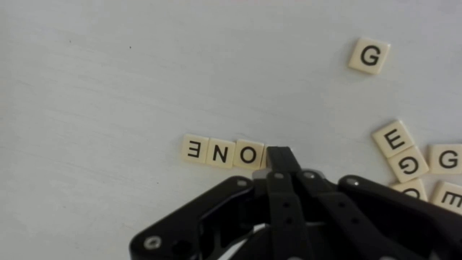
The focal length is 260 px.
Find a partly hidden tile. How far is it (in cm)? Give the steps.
Location: (408, 163)
Opposite edges: (401, 152), (415, 177)
Span in pixels = √((415 − 401)² + (177 − 152)²) = 29 px
Real span ≈ 1.8 cm
Depth = focal length × real span ÷ span in pixels = 260 × 1.8 ÷ 29 = 16.1 cm
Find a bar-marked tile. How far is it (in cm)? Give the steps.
Location: (195, 143)
Opposite edges: (192, 161), (196, 135)
Span in pixels = √((196 − 192)² + (161 − 135)²) = 26 px
Real span ≈ 1.9 cm
Depth = focal length × real span ÷ span in pixels = 260 × 1.9 ÷ 26 = 19.0 cm
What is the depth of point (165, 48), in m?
0.181
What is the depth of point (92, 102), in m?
0.196
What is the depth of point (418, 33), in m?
0.157
